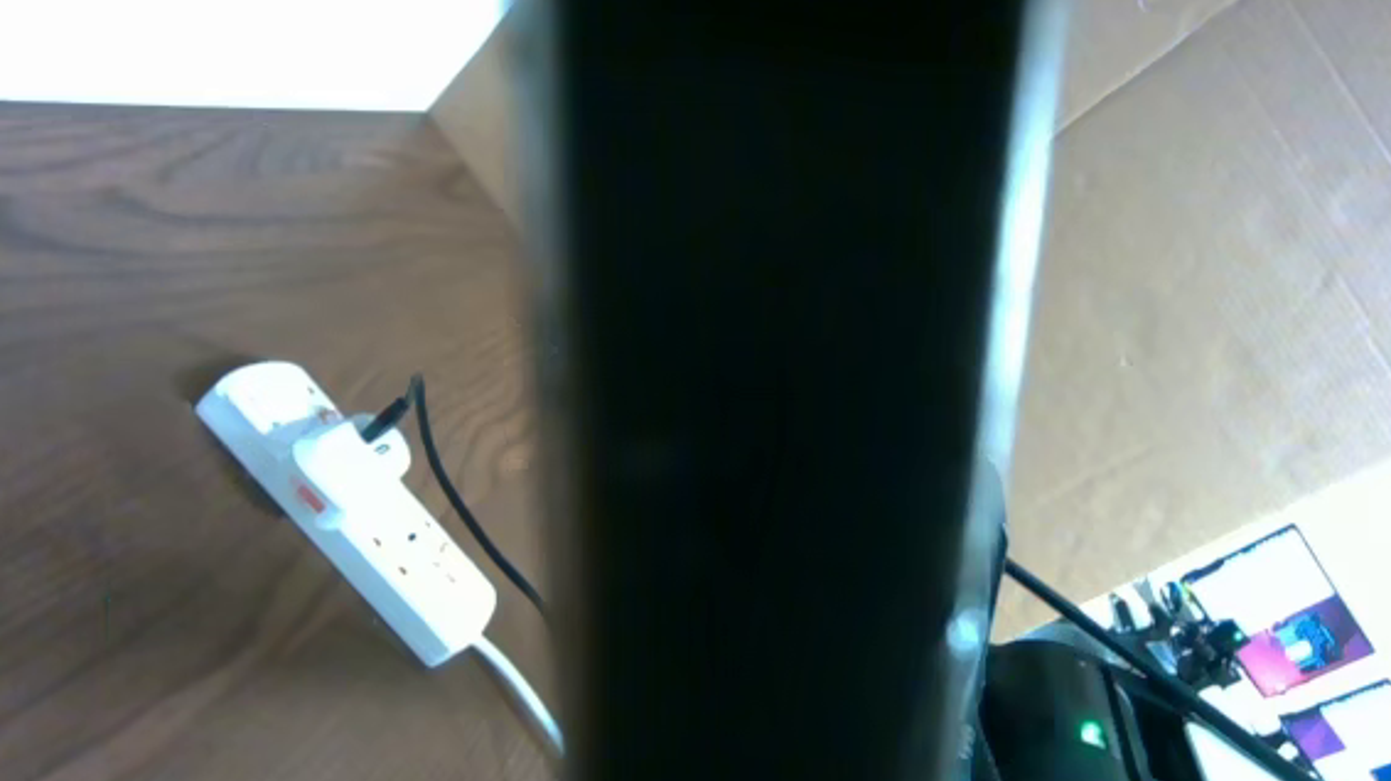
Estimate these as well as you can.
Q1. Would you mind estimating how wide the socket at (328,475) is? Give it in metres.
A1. 0.071 metres

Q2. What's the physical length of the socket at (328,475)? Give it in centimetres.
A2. 20.4 centimetres

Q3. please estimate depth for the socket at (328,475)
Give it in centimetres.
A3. 42.9 centimetres

